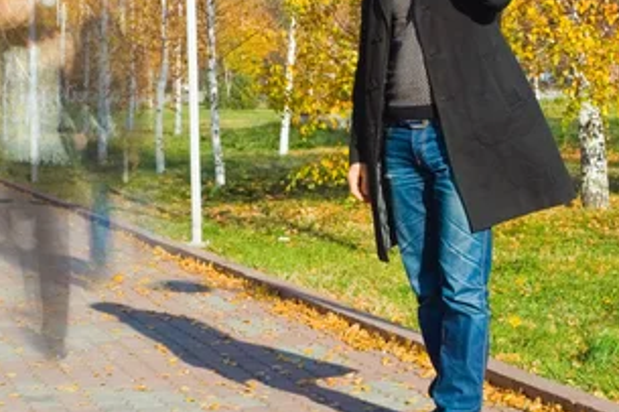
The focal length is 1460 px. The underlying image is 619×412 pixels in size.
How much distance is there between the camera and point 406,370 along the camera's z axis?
729 cm

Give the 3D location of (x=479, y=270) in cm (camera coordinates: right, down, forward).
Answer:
(60, 23, 527)

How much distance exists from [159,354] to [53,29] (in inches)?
773

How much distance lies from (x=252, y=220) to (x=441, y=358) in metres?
12.2

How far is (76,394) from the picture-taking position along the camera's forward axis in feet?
22.4

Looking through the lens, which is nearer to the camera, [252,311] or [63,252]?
[252,311]

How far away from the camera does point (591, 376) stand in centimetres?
697

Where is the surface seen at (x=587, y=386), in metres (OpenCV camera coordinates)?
(1.25, 0.81, 6.74)

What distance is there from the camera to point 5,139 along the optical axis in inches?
1367

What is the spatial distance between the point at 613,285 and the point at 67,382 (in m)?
5.24

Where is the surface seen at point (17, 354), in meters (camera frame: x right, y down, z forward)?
(-1.63, 0.83, 8.07)

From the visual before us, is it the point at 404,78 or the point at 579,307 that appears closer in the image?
the point at 404,78

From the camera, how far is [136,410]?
21.1ft

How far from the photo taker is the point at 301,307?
31.4ft

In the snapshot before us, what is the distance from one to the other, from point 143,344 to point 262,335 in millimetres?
712

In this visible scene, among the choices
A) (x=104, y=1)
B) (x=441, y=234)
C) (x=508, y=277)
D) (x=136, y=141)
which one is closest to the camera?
(x=441, y=234)

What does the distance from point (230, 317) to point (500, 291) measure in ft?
8.02

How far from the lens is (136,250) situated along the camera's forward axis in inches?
545

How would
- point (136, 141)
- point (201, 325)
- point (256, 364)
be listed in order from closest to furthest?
1. point (256, 364)
2. point (201, 325)
3. point (136, 141)

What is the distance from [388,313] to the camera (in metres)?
9.02

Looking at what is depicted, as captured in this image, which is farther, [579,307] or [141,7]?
[141,7]

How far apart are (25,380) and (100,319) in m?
2.00

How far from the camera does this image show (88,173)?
2904 cm
